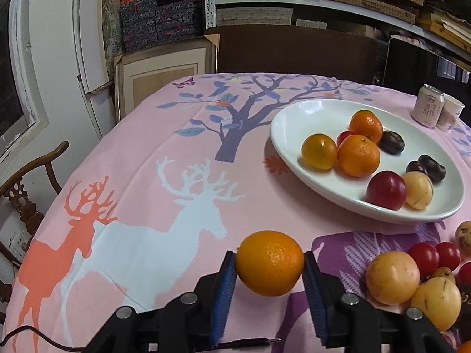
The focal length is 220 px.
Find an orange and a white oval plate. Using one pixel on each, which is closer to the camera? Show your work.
Orange: at (268, 257), depth ≈ 10.4 cm
White oval plate: at (302, 119), depth ≈ 29.0 cm
Compare the depths: 10.4 < 29.0
Closer: orange
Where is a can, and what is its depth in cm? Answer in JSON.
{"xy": [429, 104], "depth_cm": 34.2}
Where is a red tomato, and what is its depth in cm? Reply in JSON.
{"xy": [423, 252], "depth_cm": 14.2}
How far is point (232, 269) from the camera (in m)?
0.106
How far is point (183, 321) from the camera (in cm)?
6.3
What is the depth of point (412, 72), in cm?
80.0
